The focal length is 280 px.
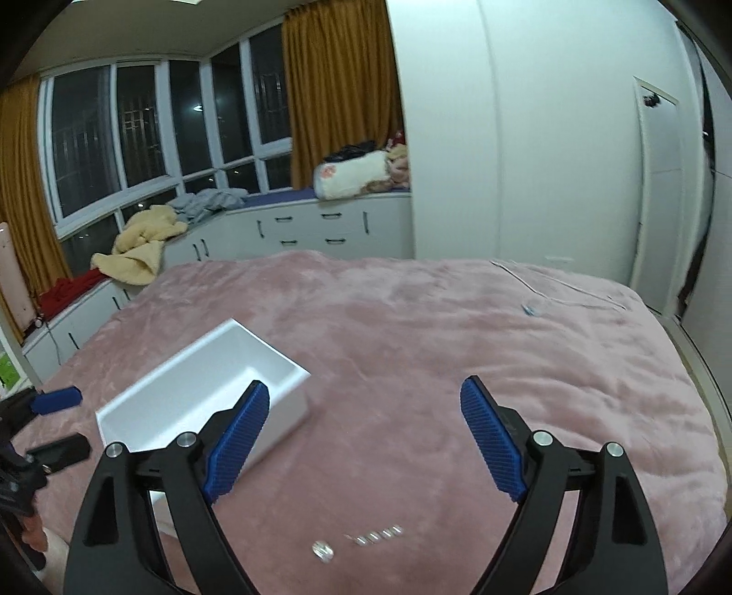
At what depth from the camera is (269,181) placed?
2.326m

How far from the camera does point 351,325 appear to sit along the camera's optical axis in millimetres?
552

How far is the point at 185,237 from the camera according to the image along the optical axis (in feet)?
5.051

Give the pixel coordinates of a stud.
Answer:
(322, 550)

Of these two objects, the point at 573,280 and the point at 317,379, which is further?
the point at 573,280

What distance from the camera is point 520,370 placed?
1.310 ft

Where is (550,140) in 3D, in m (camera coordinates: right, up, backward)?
(0.783, 0.696, -0.846)

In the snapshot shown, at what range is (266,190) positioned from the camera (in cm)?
236.3

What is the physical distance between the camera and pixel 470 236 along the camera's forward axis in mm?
1174

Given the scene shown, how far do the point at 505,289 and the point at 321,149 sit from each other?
1.812m

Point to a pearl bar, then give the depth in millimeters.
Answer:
(379,534), 235 millimeters

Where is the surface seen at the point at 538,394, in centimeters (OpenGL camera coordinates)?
(26.3, -13.7, -35.5)

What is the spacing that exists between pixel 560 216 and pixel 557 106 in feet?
1.670

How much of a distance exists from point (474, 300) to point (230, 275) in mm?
685

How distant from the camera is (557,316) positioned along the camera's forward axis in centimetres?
47.8

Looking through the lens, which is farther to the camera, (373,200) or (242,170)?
(242,170)

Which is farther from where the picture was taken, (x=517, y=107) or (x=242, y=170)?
(x=242, y=170)

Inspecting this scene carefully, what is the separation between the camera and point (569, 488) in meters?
0.056

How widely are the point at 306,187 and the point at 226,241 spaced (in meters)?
0.773
